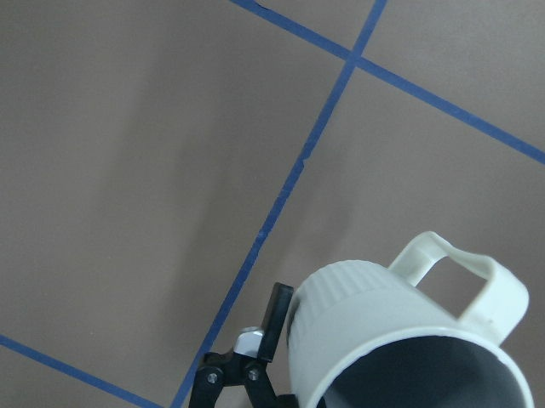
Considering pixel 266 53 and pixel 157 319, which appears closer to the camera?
pixel 266 53

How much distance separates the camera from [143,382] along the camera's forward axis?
15.80 inches

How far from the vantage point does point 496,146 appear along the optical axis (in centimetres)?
37.6

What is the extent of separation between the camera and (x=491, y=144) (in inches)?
14.79

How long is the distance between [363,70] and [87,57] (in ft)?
0.83

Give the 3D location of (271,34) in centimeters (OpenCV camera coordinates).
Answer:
(-0.2, -15.7, 36.1)

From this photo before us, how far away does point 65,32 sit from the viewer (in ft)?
1.18

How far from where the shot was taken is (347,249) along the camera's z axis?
0.39 metres

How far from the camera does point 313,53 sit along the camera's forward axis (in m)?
0.36

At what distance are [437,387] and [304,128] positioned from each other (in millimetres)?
244

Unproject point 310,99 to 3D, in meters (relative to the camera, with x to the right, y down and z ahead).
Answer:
(0.035, -0.100, 0.369)

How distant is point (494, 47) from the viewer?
1.196 ft

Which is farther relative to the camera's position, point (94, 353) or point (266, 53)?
point (94, 353)

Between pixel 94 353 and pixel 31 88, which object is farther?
pixel 94 353

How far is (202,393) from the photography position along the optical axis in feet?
0.60

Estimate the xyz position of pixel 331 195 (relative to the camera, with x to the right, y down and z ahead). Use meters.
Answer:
(0.056, -0.011, 0.380)

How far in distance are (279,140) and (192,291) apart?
0.17 metres

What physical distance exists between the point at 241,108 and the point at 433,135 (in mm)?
183

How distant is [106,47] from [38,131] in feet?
0.33

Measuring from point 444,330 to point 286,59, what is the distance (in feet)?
0.94

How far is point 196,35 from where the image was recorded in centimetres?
36.0
